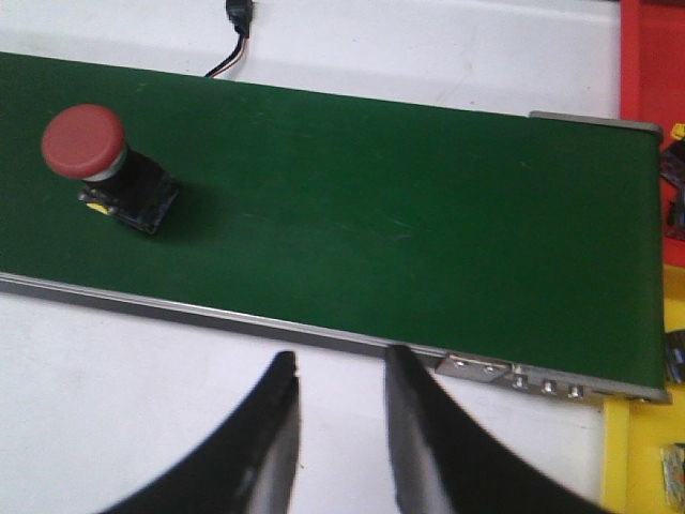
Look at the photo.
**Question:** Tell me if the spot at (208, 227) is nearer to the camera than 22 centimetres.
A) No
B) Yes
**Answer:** A)

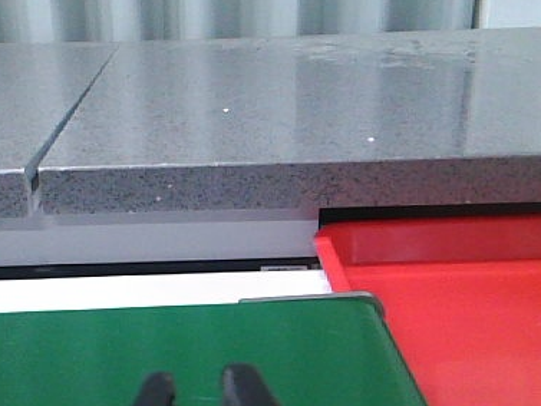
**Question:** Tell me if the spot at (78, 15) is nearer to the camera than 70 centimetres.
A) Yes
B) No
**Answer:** B)

